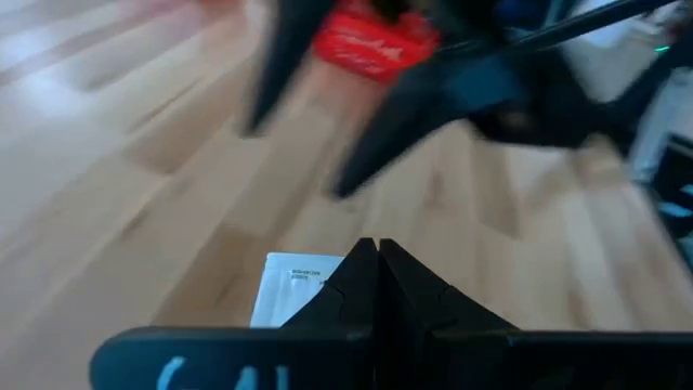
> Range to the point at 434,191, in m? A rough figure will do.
0.31 m.
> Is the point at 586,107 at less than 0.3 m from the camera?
Yes.
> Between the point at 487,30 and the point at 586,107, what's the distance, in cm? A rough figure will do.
5 cm.
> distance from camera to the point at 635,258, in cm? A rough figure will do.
33 cm.
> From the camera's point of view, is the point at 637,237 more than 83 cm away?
No.
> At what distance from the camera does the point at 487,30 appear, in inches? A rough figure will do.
5 in.
